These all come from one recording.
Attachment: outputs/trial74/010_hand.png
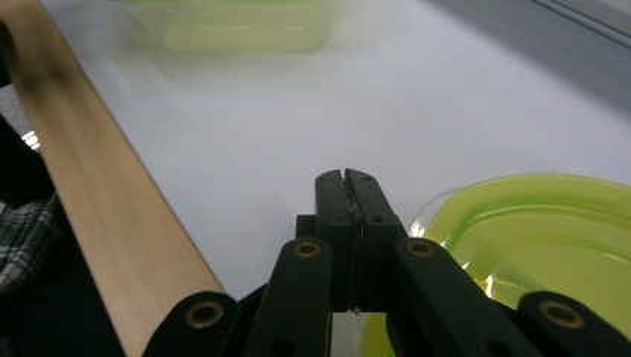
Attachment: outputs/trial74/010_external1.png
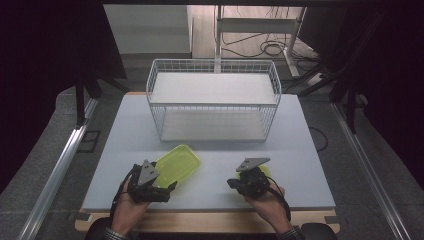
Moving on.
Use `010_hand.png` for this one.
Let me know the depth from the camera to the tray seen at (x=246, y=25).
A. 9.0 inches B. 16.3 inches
A. 9.0 inches
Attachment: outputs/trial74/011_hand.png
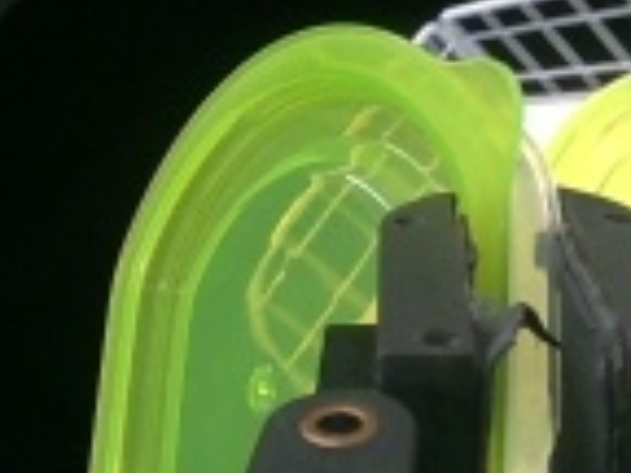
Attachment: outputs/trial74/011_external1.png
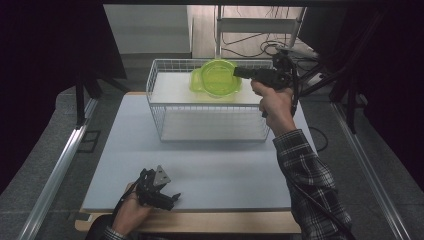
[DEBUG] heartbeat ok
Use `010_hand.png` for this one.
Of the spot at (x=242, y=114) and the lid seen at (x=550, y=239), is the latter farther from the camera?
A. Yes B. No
B. No
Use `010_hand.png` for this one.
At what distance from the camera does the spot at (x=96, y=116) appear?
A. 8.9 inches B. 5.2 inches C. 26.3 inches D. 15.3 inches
A. 8.9 inches
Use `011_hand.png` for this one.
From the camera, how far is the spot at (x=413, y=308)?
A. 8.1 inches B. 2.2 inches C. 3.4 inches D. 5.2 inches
C. 3.4 inches
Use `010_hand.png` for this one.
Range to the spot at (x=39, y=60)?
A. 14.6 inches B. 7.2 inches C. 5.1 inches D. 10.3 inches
D. 10.3 inches
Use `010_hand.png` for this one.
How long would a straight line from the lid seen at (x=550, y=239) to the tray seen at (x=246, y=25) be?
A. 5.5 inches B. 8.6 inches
B. 8.6 inches
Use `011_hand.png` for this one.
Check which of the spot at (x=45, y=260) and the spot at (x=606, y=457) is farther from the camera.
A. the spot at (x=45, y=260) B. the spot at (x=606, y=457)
A. the spot at (x=45, y=260)
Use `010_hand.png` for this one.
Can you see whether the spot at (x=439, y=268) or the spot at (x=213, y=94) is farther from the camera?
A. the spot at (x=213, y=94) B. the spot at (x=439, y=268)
A. the spot at (x=213, y=94)
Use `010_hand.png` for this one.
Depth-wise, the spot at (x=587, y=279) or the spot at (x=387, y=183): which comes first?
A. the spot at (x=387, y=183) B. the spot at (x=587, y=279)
B. the spot at (x=587, y=279)
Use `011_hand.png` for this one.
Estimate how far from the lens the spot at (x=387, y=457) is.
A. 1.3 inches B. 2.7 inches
B. 2.7 inches
